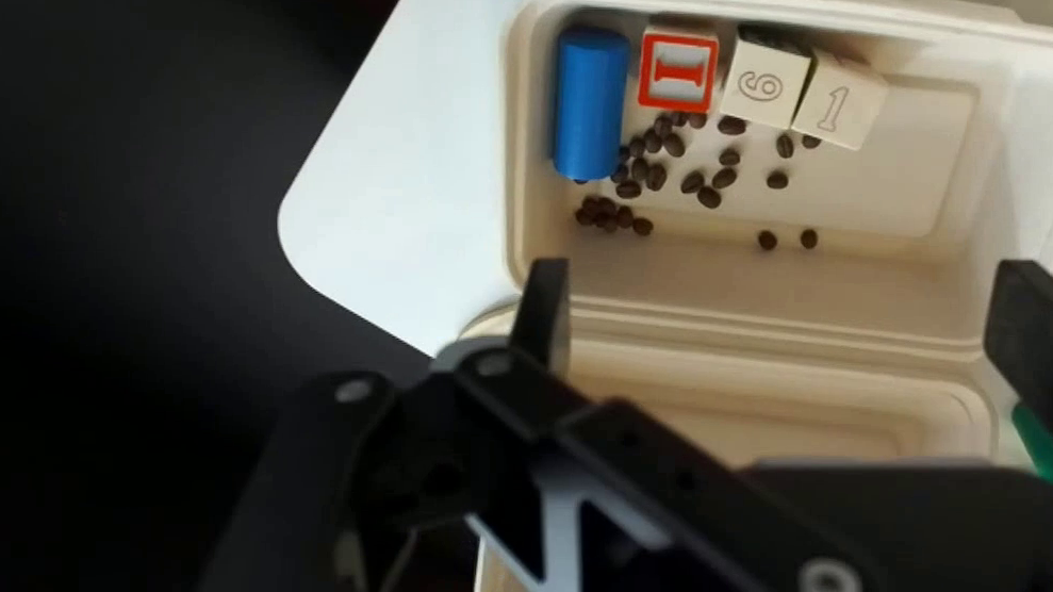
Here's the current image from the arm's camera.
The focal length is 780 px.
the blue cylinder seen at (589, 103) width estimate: 29 millimeters
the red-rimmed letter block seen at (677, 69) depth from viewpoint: 309 millimeters
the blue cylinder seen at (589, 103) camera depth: 323 millimeters
